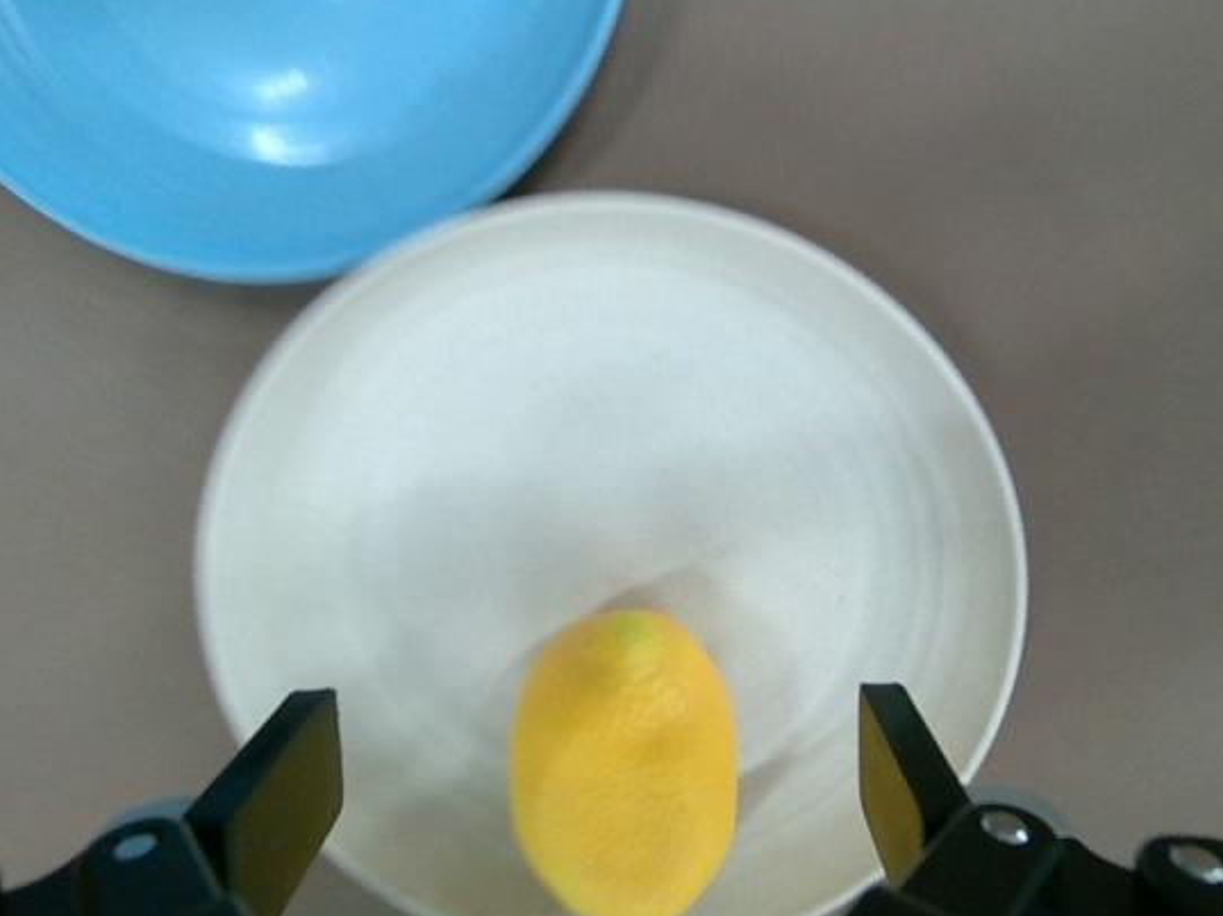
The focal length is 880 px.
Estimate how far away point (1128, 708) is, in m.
0.276
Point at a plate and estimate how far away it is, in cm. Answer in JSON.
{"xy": [605, 398], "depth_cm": 25.6}
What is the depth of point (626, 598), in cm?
26.8
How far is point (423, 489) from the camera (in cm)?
26.1
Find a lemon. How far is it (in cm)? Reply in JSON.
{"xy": [626, 764], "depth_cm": 21.4}
